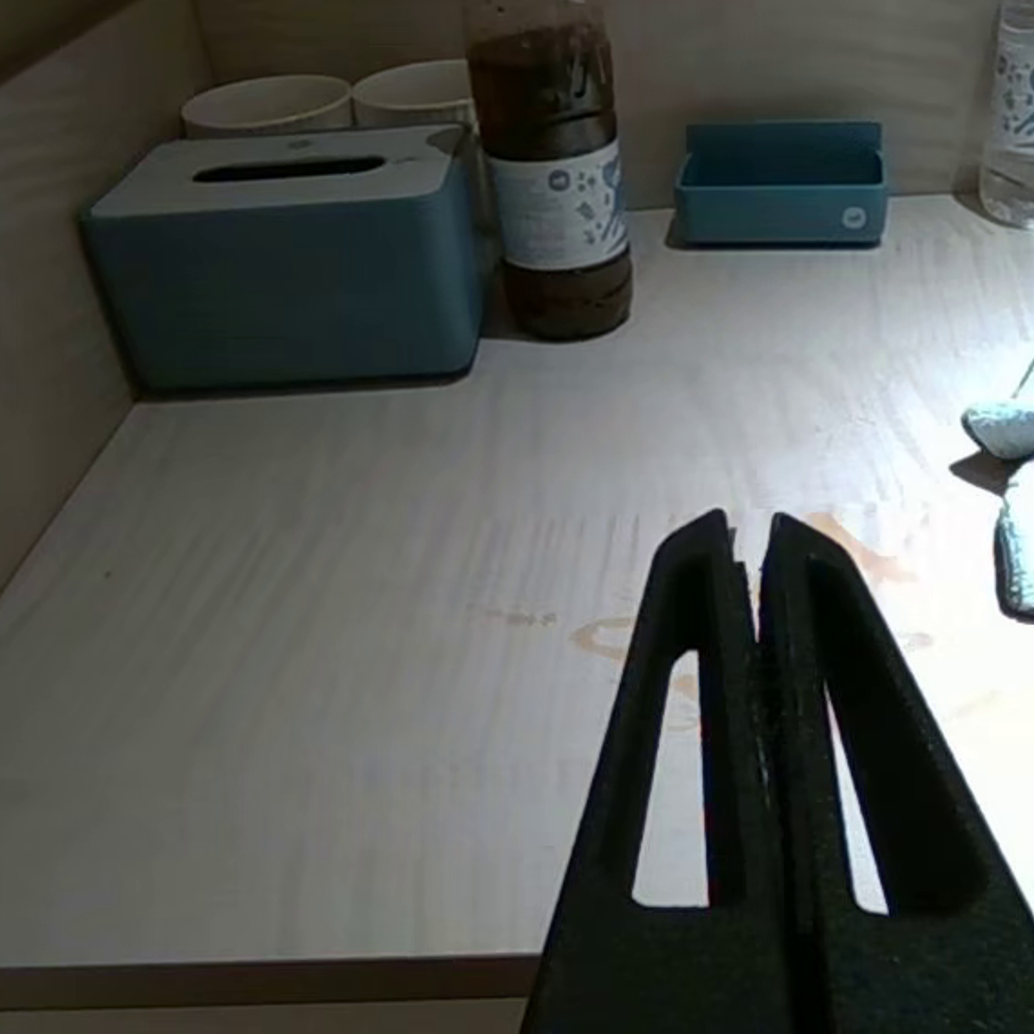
[request] After a left-right mirror of this image, would the blue-grey tissue box near (288, 261) sit in the right or left half?
[reply] right
[request] Looking at this photo's reflection in a mirror, which side of the picture is the small blue tray near (779, 183) on, right or left?
[reply] left
